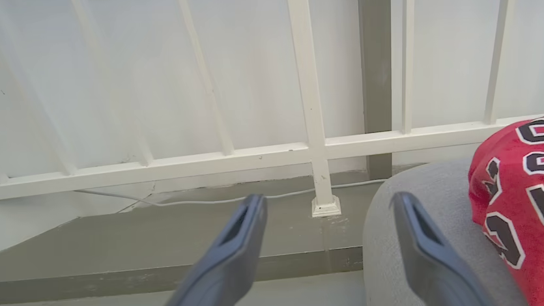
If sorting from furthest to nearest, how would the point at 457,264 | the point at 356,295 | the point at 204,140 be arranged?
1. the point at 204,140
2. the point at 356,295
3. the point at 457,264

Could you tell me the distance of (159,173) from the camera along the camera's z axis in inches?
30.72

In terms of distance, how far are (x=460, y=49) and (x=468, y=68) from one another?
57 mm

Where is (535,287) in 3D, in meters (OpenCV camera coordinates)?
(0.169, 0.087, 0.176)

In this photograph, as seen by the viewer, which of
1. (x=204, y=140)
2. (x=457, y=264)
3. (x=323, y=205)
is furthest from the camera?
(x=204, y=140)

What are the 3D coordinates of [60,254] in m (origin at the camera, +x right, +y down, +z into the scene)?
(-0.537, 0.261, 0.865)

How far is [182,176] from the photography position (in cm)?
77.7

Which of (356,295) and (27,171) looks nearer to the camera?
(356,295)

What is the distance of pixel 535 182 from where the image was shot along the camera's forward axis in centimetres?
16.8

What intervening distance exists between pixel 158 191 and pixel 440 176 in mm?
896

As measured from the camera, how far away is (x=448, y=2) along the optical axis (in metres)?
0.73

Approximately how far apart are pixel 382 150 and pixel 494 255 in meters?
0.46

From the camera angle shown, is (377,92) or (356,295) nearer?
(356,295)

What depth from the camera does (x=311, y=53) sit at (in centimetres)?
62.3

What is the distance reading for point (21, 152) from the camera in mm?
908

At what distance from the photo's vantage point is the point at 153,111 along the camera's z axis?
0.98 metres

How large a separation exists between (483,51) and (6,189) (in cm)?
124.2

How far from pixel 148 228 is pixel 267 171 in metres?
0.36

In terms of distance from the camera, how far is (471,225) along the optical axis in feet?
0.93

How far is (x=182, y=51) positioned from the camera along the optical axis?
889mm

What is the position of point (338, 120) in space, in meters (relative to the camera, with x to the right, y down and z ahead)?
(0.195, -0.094, 0.927)

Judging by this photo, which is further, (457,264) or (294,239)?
(294,239)

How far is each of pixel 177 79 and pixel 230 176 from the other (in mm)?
317
